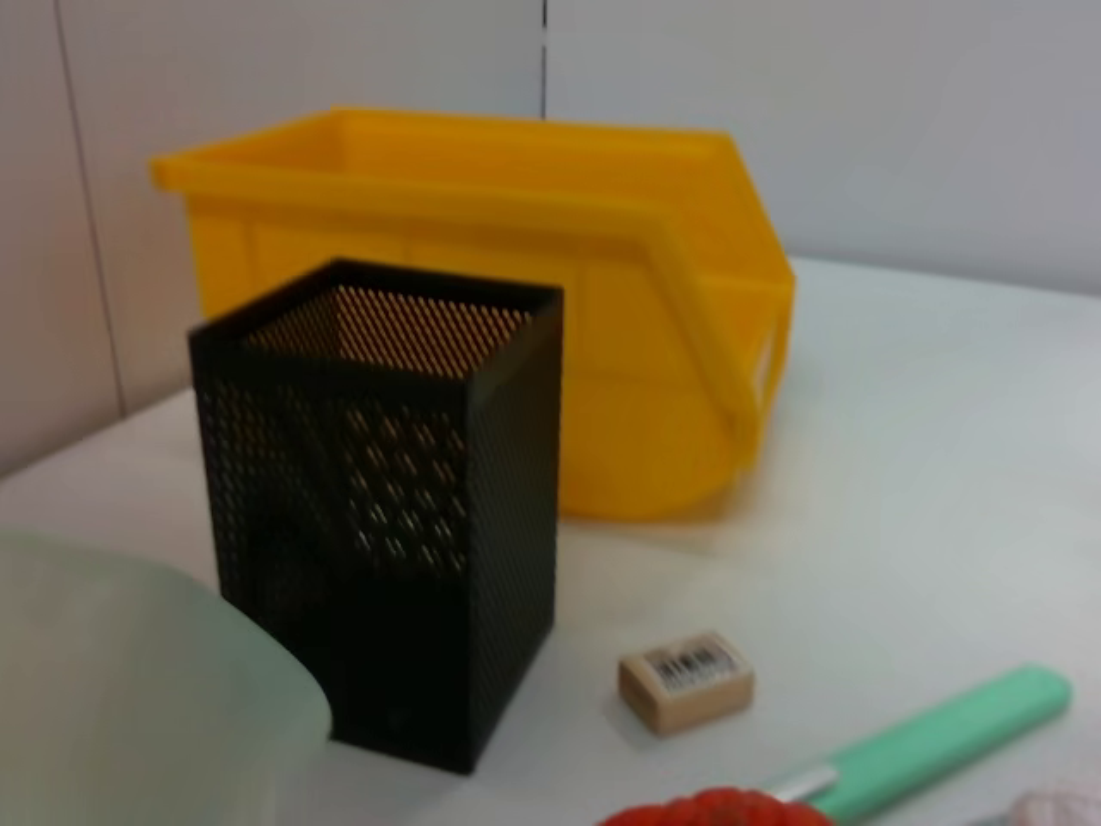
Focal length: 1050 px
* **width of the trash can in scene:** 0.10 meters
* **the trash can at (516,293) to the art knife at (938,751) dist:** 0.16 meters
